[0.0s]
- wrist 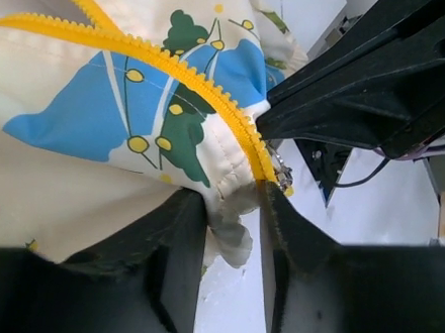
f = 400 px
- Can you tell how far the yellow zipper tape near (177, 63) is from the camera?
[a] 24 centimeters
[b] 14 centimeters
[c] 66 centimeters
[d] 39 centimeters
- b
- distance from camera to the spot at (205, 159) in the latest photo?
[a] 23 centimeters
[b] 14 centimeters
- b
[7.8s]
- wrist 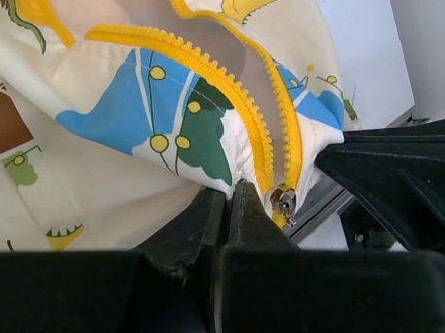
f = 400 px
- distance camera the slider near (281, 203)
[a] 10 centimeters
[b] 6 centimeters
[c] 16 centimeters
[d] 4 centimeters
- c
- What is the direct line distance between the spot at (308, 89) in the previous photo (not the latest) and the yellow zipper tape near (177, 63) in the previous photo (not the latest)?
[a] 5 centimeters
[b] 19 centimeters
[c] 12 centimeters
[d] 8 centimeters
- a
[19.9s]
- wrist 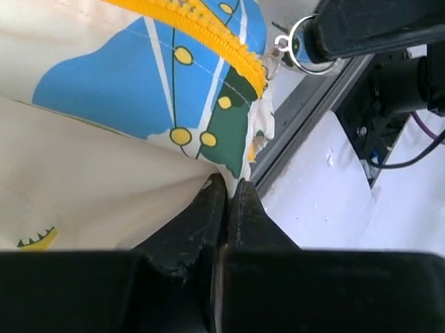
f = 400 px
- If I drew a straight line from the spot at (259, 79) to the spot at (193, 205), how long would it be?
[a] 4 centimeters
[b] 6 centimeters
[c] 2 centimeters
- b
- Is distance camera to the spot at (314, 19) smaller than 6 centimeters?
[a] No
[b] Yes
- a
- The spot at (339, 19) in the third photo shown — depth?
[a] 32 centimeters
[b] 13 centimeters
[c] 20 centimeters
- b
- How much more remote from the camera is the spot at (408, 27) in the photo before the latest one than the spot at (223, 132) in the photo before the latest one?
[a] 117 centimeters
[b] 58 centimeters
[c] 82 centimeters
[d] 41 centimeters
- b
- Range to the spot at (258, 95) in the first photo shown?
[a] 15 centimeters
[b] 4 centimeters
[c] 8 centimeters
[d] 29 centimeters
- a
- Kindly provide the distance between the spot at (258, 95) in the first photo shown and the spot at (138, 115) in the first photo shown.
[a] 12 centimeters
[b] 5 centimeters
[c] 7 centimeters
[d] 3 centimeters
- b
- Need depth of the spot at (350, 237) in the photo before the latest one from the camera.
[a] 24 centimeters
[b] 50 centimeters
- b
